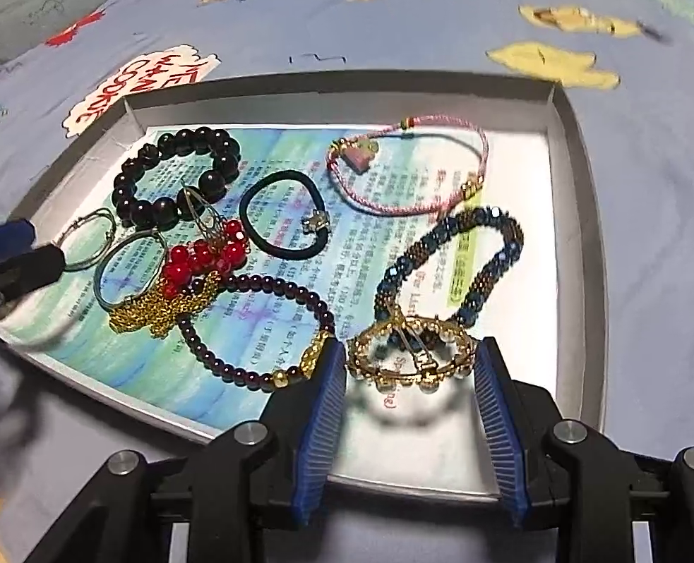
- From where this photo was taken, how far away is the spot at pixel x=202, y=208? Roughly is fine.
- ~22 cm
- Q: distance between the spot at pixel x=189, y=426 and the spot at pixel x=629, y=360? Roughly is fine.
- ~14 cm
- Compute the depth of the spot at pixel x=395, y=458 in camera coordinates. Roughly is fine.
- ~12 cm
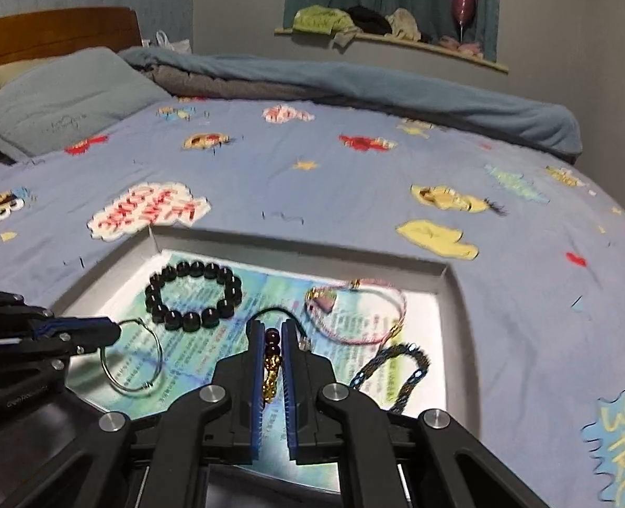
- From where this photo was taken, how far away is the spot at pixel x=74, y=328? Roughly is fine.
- ~15 cm
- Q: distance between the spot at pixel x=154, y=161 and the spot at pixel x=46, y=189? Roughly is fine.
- ~21 cm
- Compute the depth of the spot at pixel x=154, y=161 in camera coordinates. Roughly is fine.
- ~53 cm
